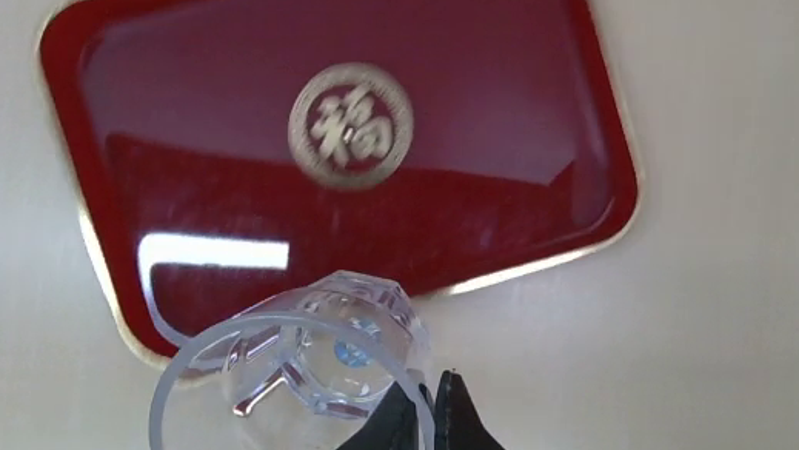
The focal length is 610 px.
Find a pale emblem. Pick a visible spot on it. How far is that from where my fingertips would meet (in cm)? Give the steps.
Where the fingertips would meet: pixel (431, 390), depth ≈ 14.9 cm
Pale emblem: pixel (351, 122), depth ≈ 27.6 cm
Ahead = object depth - fingertip depth = 27.6 - 14.9 = 12.7 cm
Right of the fingertips ≈ -4.1 cm
Down from the fingertips ≈ -10.5 cm
Total distance = √(ahead² + right² + down²) = √(12.7² + (-4.1)² + (-10.5)²) = 17.0 cm
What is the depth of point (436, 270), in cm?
28.0
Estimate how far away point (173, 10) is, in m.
0.269
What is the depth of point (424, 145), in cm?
27.8
